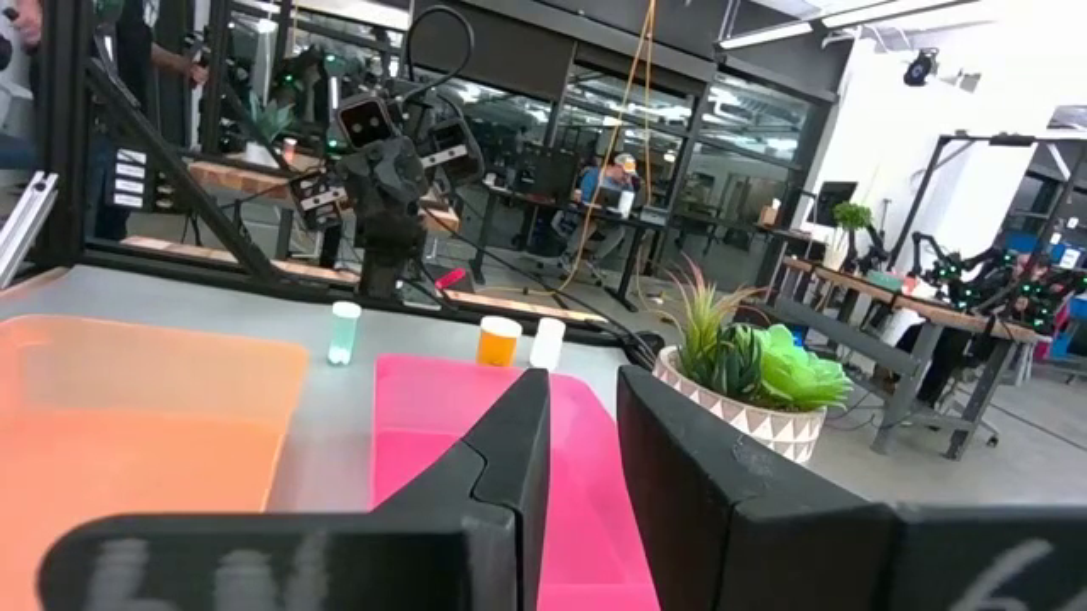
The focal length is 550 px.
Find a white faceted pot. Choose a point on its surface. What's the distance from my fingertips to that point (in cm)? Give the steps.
Where the fingertips would meet: at (593, 394), depth ~ 10.9 cm
White faceted pot: at (787, 431), depth ~ 37.2 cm
Ahead = object depth - fingertip depth = 37.2 - 10.9 = 26.3 cm
Right of the fingertips ~ 15.7 cm
Down from the fingertips ~ 7.1 cm
Total distance = sqrt(ahead**2 + right**2 + down**2) = sqrt(26.3**2 + 15.7**2 + 7.1**2) = 31.4 cm
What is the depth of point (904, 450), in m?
2.975
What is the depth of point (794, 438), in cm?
37.6
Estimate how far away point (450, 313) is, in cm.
76.8
